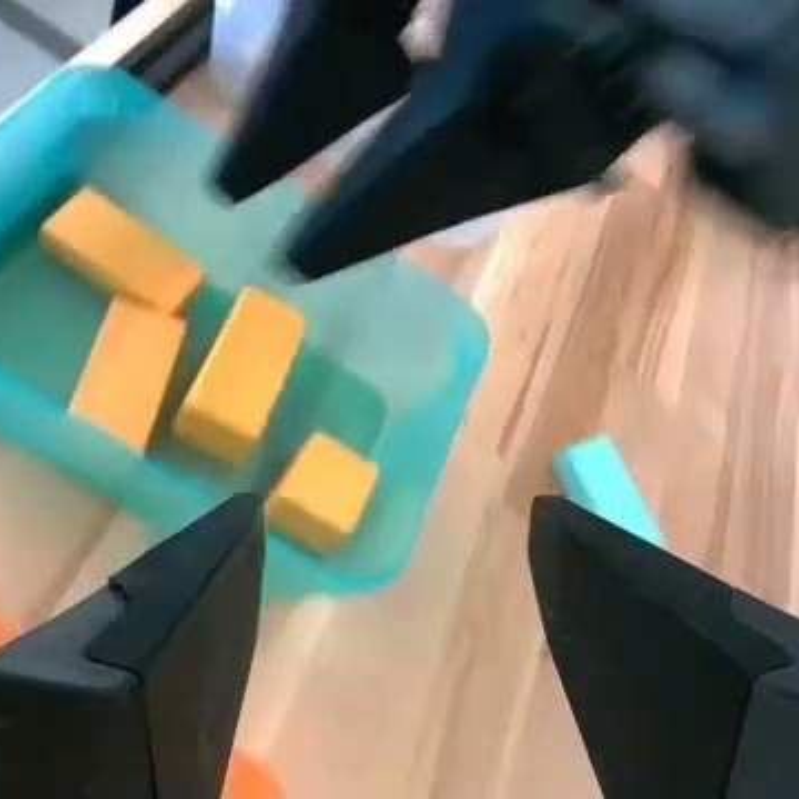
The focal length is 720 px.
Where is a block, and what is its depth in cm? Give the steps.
Location: (109, 247)
Edges: (59, 211), (185, 301)
Span in the image = √((185 − 59)² + (301 − 211)²) = 155 px
Real span ≈ 6.1 cm
Depth = focal length × real span / span in the image = 720 × 6.1 / 155 = 28.3 cm
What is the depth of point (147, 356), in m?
0.273
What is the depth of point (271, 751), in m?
0.247
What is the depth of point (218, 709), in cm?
8.0
